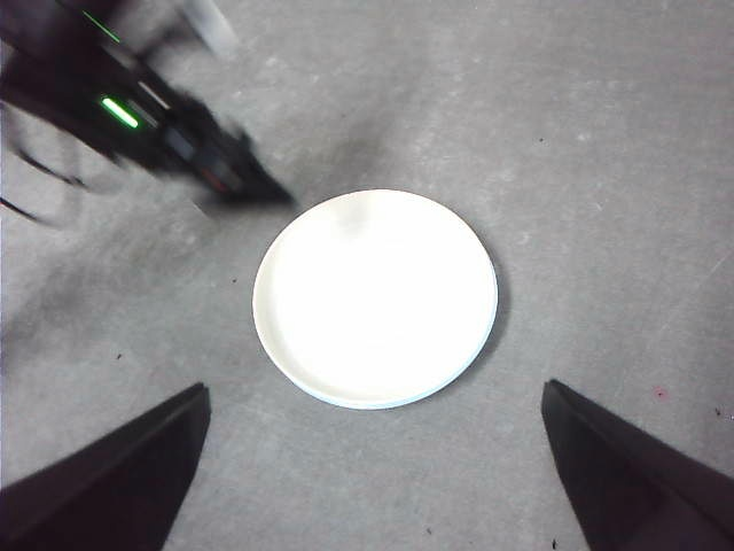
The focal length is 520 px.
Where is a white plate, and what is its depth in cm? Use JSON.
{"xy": [375, 293], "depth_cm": 45.9}
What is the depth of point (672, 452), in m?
0.087
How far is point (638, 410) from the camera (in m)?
0.374
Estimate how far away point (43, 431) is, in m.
0.446
